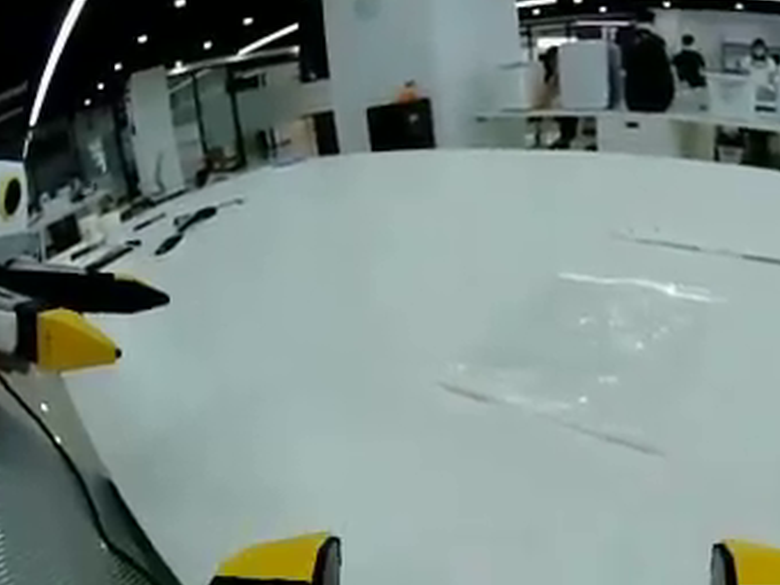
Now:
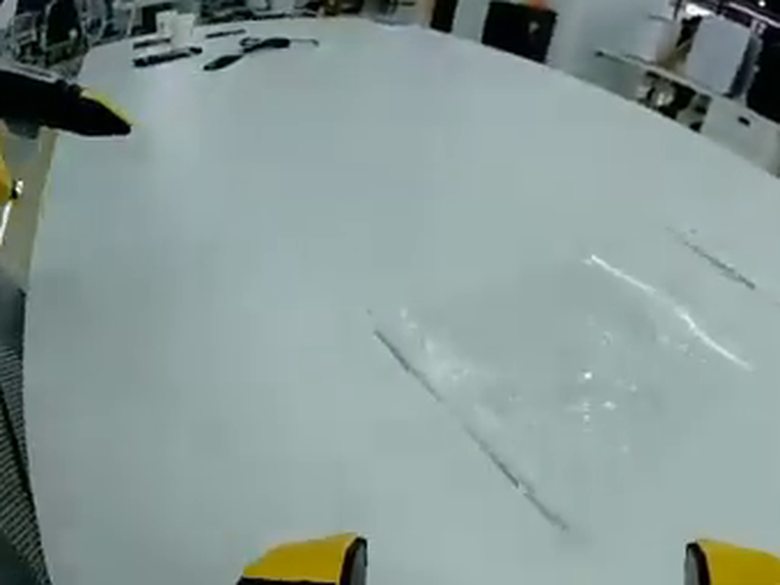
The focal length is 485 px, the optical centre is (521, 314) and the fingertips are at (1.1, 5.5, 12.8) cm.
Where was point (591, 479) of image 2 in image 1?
[646, 414]
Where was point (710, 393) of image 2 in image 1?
[704, 332]
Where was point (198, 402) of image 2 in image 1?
[325, 482]
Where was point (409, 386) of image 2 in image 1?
[486, 406]
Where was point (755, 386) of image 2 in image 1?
[738, 315]
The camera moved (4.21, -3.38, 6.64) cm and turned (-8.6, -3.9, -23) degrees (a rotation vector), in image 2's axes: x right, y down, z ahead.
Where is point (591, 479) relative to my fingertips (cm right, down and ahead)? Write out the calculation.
In image 1: (646, 414)
Lens distortion: small
Corrected for the turn = (646, 414) rotated by (8.6, 3.9, 23) degrees = (643, 389)
Shift in y = 389 - 479 = -90 px
Pixels from centre = 389 - 314 = 75 px
Depth = (focal length * move down - pixels from centre * move ahead) / shift = (485 * (-3.38) - 75 * 6.64) / (-90) = (-1639.3 - 498) / (-90) = -2137.3 / (-90) = 23.7 cm
Right of the camera ~ 3.6 cm
Down from the camera ~ 8.5 cm
From the fingertips = (right, down, depth) - fingertips = (3.6, 8.5, 23.7) - (1.1, 5.5, 12.8) = (2.5, 3.0, 10.9) cm
Between the fingers? no
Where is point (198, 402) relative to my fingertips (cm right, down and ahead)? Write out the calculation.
In image 1: (325, 482)
Lens distortion: too large to triangulate
Estimated depth ~ 20.5 cm
Right of the camera ~ -16.5 cm
Down from the camera ~ 4.5 cm
From the fingertips = (right, down, depth) - fingertips = (-16.5, 4.5, 20.5) - (1.1, 5.5, 12.8) = (-17.6, -1.0, 7.7) cm
Between the fingers? no
